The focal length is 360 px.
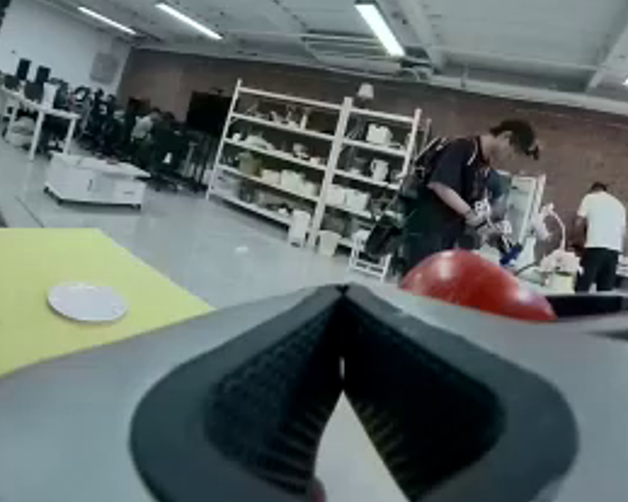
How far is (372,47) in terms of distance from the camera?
429.2cm

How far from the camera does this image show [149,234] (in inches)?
136.47

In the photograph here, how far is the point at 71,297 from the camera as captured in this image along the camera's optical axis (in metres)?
0.705

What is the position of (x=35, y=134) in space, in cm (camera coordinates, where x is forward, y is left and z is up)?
(414.0, 377.8, 125.8)

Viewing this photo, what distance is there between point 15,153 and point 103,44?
204.4cm

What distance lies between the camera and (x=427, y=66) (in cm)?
426.4

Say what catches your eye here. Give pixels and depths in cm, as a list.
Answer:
- white plate (88,304): 70.9 cm

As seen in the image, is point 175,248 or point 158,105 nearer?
point 175,248

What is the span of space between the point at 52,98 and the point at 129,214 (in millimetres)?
2229

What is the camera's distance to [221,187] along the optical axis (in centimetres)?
536.2

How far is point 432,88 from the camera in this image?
453.5 cm

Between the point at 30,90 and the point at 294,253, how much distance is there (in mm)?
4313

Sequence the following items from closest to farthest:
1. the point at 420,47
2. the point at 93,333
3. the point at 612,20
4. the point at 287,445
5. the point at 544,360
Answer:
the point at 544,360, the point at 287,445, the point at 93,333, the point at 612,20, the point at 420,47

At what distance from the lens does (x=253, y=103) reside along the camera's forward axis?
496.3 cm

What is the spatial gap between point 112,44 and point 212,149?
2.253 meters

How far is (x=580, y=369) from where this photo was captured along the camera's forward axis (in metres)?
0.069

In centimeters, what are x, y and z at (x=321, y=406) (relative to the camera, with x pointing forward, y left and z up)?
(10.6, -0.2, -4.3)
